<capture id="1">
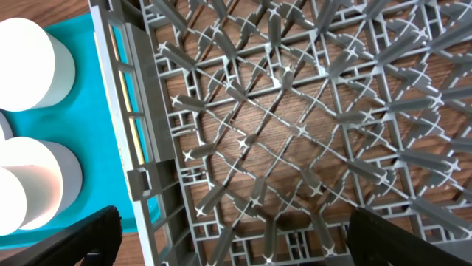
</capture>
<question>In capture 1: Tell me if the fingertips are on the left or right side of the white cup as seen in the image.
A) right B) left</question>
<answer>A</answer>
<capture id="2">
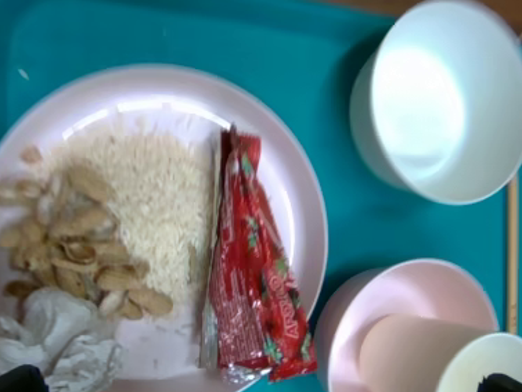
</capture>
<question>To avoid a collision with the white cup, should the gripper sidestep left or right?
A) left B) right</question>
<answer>A</answer>
